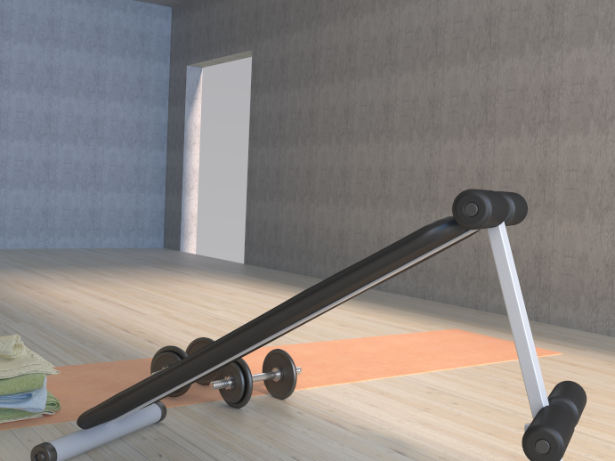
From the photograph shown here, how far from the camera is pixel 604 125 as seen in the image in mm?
4329

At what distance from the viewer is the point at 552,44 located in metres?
4.63

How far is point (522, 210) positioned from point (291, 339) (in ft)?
7.16

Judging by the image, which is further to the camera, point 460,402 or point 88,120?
point 88,120

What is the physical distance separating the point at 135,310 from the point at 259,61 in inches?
140

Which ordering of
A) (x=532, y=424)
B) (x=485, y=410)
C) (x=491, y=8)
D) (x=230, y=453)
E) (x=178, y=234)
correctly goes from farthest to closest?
(x=178, y=234) → (x=491, y=8) → (x=485, y=410) → (x=230, y=453) → (x=532, y=424)

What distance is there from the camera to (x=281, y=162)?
23.3ft

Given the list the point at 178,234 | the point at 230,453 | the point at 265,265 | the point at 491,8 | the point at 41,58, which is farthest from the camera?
the point at 178,234

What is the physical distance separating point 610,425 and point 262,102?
5.37 metres

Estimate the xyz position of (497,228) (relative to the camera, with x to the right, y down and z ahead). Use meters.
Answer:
(0.42, 0.00, 1.72)

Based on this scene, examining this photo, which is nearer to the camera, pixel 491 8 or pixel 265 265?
pixel 491 8

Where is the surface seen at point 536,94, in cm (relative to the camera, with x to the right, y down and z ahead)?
(139, -82, 473)

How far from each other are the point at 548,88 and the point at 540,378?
329cm

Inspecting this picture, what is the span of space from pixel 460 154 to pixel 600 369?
2162 mm

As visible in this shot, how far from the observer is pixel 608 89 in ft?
14.1

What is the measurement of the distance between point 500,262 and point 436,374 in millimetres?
1607

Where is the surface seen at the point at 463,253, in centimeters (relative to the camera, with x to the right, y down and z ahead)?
(104, 15, 523)

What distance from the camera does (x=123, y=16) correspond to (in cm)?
878

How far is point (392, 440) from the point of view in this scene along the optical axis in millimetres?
2351

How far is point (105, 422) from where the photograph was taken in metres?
2.15

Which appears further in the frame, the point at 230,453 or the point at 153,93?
the point at 153,93

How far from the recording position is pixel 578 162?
448 cm

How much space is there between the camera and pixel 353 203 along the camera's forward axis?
6231 millimetres
